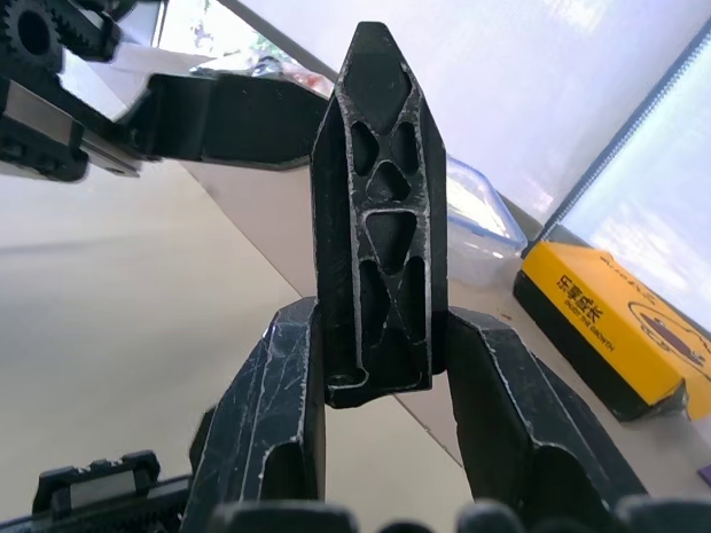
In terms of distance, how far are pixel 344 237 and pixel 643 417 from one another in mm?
461

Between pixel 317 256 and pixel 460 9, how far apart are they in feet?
2.635

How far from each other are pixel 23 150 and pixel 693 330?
59.3cm

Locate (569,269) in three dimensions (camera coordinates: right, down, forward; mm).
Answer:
(228, 4, 479)

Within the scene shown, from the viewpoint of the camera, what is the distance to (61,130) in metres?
0.113

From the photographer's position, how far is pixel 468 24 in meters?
0.742

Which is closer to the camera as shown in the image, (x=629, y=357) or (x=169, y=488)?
(x=169, y=488)

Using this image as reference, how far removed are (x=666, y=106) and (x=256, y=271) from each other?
60.4 centimetres

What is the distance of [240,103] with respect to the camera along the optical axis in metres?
0.142

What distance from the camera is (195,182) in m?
0.435

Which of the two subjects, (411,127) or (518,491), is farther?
(411,127)

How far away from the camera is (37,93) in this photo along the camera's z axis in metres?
0.106

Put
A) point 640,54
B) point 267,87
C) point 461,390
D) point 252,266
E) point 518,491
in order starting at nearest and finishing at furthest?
point 518,491 → point 461,390 → point 267,87 → point 252,266 → point 640,54

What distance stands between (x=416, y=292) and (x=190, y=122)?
0.331 ft

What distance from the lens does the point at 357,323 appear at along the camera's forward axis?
90 mm

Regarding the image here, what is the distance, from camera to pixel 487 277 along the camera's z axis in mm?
524

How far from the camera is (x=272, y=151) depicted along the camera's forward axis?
143 mm

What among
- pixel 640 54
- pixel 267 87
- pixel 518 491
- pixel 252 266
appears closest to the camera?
pixel 518 491

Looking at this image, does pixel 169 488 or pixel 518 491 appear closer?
pixel 518 491

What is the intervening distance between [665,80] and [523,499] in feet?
2.369

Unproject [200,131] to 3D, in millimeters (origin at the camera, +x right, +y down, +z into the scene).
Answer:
(-50, -44, 145)

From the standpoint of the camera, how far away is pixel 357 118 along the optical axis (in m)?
0.089

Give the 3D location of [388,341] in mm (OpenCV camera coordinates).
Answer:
(6, 15, 89)
